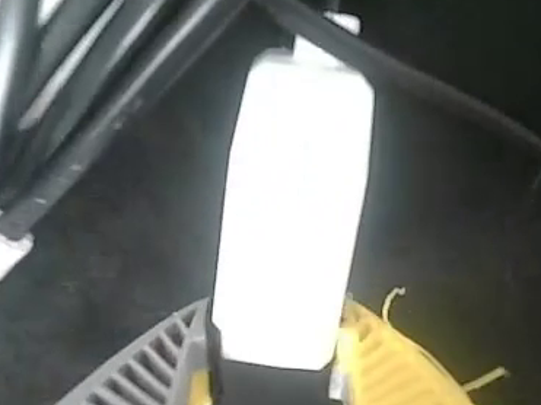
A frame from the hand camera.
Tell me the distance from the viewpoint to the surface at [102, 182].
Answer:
Maybe 12.6 cm.
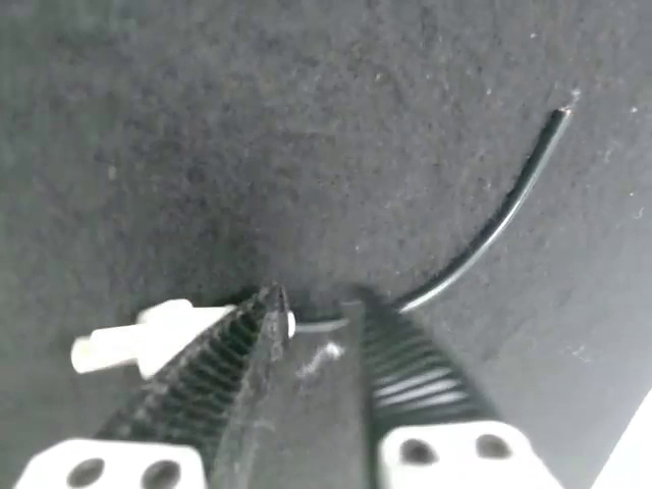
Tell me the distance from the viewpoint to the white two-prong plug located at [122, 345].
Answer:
Maybe 10.4 cm.
